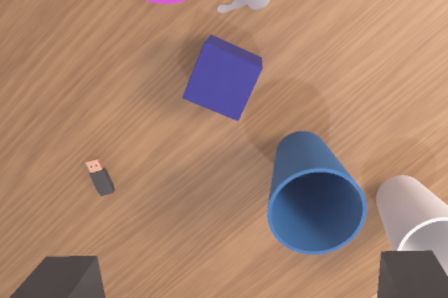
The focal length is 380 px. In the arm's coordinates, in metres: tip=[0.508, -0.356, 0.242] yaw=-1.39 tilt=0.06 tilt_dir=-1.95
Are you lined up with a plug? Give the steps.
Plug: at (101, 178)
Spot straight below the gripper: (251, 77)
Error right in the image ≈ -0.156 m
Error up in the image ≈ -0.107 m
Image right, in the arm's axes = (cos(yaw), sin(yaw)) = (cos(-1.39), sin(-1.39)) = (0.180, -0.984)
Image up, in the arm's axes = (-sin(yaw), cos(yaw)) = (0.984, 0.180)
Move = error right * image right + error up * image up = -0.156 * (0.180, -0.984) + (-0.107) * (0.984, 0.180) = (-0.133, 0.134) m
Target = tip + move = (0.508, -0.356) + (-0.133, 0.134) = (0.375, -0.222) m
Length of the move = sqrt((-0.133)^2 + 0.134^2) = 0.189 m
Lined up (within 0.02 m)? 0.189 >= 0.02, so no
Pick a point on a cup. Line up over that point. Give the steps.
Cup: at (313, 198)
Spot straight below the gripper: (251, 77)
Error right in the image ≈ 0.054 m
Error up in the image ≈ -0.122 m
Image right, in the arm's axes = (cos(yaw), sin(yaw)) = (cos(-1.39), sin(-1.39)) = (0.180, -0.984)
Image up, in the arm's axes = (-sin(yaw), cos(yaw)) = (0.984, 0.180)
Move = error right * image right + error up * image up = 0.054 * (0.180, -0.984) + (-0.122) * (0.984, 0.180) = (-0.110, -0.075) m
Target = tip + move = (0.508, -0.356) + (-0.110, -0.075) = (0.398, -0.431) m
Length of the move = sqrt((-0.110)^2 + (-0.075)^2) = 0.133 m
Already lined up (within 0.02 m)? 0.133 >= 0.02, so no
